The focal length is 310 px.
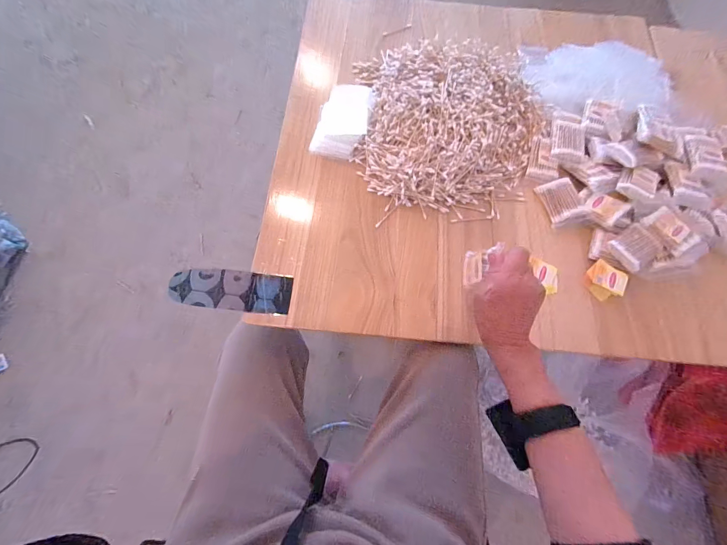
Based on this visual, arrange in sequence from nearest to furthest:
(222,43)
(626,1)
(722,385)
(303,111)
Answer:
(303,111), (722,385), (222,43), (626,1)

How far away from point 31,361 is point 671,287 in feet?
5.17

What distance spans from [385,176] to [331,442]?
2.415ft

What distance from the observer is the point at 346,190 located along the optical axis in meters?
0.54

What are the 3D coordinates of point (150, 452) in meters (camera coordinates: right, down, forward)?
(-0.575, 0.485, 0.838)

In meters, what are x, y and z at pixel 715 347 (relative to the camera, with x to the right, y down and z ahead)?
(0.538, 0.115, 0.476)

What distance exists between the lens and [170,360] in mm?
936

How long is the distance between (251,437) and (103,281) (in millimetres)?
895

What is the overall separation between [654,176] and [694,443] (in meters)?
0.80

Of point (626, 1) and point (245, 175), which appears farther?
point (626, 1)

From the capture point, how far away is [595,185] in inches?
20.77

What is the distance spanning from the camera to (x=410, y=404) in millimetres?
453

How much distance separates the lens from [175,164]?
1.15m

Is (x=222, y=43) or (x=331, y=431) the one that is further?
(x=222, y=43)

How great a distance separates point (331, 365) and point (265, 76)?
1.18 m

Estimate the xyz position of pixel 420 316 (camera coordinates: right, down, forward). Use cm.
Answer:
(8.8, 6.7, 47.6)

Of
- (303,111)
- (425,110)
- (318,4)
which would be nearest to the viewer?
(425,110)

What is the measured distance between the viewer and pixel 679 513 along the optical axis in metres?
0.89

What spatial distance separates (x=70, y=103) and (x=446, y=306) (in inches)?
61.14

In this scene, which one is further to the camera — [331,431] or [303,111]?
[331,431]

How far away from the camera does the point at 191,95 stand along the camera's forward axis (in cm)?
125.9

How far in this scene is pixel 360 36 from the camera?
0.67 m

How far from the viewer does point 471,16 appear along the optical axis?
702 millimetres
